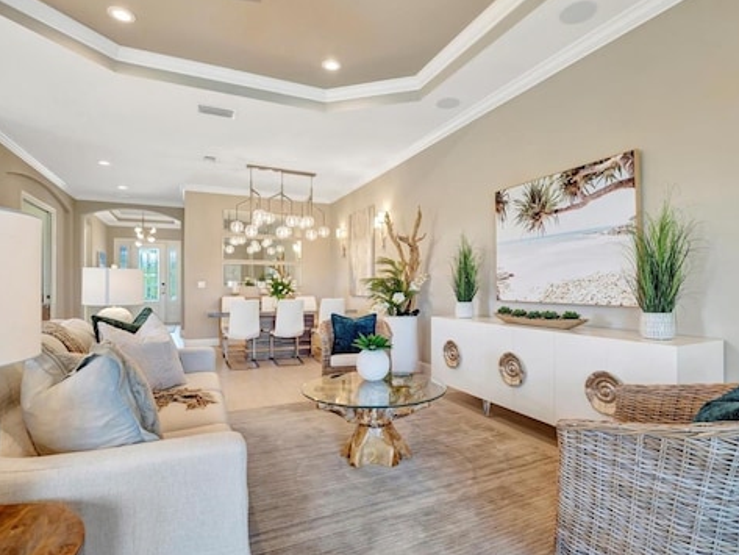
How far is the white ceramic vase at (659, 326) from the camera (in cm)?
247.7
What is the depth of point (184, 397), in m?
2.494
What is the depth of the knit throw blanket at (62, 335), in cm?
237.9
